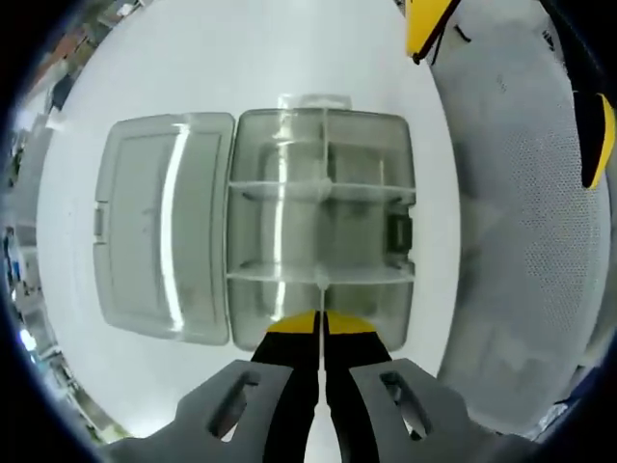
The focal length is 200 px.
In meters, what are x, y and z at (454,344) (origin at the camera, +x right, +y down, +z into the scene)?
(0.162, 0.143, 0.168)

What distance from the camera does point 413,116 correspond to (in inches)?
6.74

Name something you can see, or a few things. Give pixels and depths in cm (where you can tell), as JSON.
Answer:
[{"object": "glossy white table", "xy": [241, 58], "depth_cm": 17.0}, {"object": "thin clear divider", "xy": [320, 282]}, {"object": "translucent grey fixture box", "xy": [321, 226], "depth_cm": 16.2}]

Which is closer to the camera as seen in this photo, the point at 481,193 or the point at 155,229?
the point at 155,229

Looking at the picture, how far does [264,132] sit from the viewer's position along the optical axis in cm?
12.8

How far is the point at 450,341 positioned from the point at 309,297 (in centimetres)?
18.3

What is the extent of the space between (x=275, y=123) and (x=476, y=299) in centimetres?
25.8

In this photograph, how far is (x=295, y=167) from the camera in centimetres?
16.2

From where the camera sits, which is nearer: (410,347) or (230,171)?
(230,171)

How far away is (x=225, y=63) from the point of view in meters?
0.170

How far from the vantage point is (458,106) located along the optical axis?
167mm

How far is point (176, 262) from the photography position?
0.116 m

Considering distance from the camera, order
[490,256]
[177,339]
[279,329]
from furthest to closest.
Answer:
[490,256], [177,339], [279,329]

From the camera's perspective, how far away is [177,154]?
0.386ft

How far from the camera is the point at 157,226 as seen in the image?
0.369 feet

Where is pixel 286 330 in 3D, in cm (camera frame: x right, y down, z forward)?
(-1.4, 4.8, 8.3)

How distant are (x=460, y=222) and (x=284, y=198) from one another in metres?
0.170

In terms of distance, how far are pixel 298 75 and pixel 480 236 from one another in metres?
0.257
